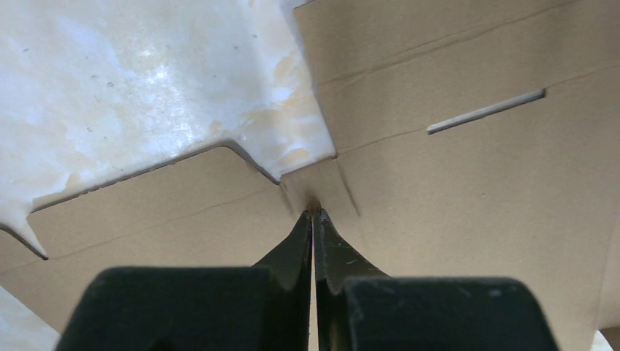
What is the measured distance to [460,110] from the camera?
134 mm

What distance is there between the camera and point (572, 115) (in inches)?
5.41

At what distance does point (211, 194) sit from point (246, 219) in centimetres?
2.1

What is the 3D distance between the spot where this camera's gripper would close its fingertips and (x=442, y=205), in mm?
65

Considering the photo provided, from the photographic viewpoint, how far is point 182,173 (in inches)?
5.64

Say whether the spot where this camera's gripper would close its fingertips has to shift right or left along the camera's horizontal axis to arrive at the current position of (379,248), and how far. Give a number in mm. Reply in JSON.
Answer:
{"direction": "right", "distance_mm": 35}

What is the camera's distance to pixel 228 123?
0.435ft

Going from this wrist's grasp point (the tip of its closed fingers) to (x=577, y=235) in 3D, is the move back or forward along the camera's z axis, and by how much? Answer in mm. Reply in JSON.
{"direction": "forward", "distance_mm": 26}

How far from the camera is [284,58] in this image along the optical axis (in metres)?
0.12

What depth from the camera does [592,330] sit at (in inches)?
8.82

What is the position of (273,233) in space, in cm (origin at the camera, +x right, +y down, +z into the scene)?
(-2.1, 3.0, 16.2)

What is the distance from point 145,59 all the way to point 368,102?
8.8cm

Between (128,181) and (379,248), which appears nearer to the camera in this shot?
(128,181)

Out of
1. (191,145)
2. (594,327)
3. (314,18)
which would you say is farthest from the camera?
(594,327)

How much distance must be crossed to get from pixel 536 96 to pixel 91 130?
0.616 ft

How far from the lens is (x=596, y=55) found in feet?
0.41

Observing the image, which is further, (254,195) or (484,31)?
(254,195)

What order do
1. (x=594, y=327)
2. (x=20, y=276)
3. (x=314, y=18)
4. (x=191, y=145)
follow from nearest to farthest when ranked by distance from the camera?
(x=314, y=18), (x=191, y=145), (x=20, y=276), (x=594, y=327)

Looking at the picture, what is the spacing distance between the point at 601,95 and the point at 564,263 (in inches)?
4.14

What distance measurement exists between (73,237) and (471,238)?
0.21 metres

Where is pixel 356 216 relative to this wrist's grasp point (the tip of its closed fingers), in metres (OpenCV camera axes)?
(0.021, 0.002, 0.011)

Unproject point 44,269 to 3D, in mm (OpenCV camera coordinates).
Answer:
(-147, 51, 169)

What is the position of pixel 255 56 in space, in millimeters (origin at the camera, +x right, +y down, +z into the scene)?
(-23, -45, 120)

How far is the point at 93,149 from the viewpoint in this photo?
5.33 inches

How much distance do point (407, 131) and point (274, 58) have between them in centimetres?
6.3

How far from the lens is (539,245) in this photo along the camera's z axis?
0.583 ft

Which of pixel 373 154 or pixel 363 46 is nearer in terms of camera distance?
pixel 363 46
